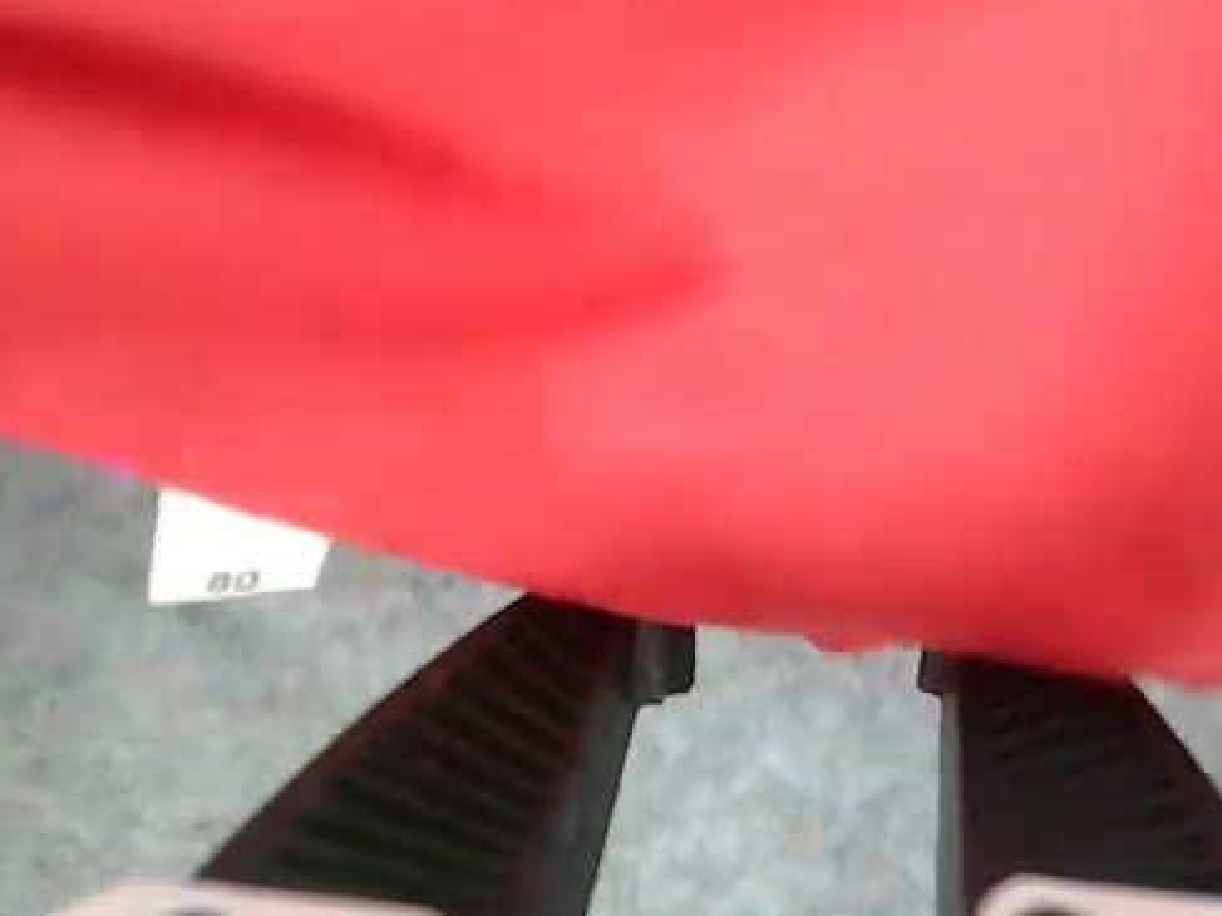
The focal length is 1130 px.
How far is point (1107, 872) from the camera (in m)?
0.080
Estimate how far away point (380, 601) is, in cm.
15.2
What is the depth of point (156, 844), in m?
0.184
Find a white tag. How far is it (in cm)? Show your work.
Position in the image: (229, 553)
Edges: (151, 546), (323, 566)
Size in the image = sqrt((323 - 151)**2 + (566 - 546)**2) = 173 px
Real size ~ 2.3 cm
Distance = focal length * real size / size in the image = 1130 * 2.3 / 173 = 15.0 cm
